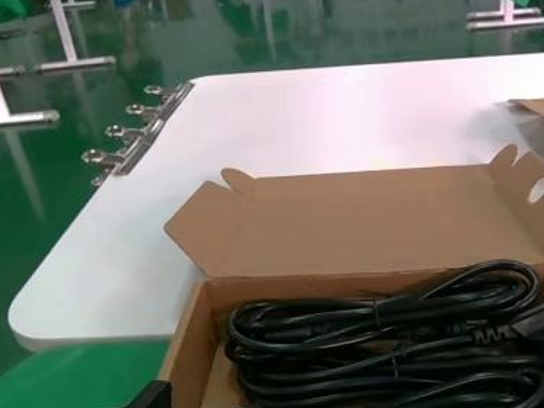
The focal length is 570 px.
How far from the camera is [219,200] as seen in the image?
1.612ft

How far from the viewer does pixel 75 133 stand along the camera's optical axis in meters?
2.925

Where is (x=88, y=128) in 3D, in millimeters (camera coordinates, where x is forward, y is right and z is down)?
(2940, -898, -375)

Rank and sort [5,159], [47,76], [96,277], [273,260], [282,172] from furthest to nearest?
[47,76] → [5,159] → [282,172] → [96,277] → [273,260]

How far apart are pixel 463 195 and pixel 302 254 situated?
0.157 metres

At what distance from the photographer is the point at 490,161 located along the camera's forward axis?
546mm

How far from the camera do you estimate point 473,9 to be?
13.168ft

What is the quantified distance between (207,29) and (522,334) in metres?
4.342

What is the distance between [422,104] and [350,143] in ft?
0.428

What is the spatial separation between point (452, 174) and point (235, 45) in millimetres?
3558

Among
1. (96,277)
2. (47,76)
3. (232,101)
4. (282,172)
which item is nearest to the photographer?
(96,277)

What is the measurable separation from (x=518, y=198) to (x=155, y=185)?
1.193 feet

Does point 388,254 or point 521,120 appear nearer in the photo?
point 388,254

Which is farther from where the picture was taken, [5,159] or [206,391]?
[5,159]

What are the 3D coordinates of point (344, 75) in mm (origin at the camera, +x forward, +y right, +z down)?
(824, 107, -189)

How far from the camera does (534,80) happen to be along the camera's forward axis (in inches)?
27.50

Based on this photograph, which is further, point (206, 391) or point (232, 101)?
point (232, 101)

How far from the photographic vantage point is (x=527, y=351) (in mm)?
316

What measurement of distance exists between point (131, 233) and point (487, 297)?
0.328 meters

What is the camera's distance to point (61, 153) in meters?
2.733

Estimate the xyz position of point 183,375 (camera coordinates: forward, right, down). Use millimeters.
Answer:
(335, -49, 96)

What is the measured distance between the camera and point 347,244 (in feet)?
1.382

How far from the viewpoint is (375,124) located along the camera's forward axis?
2.172 feet
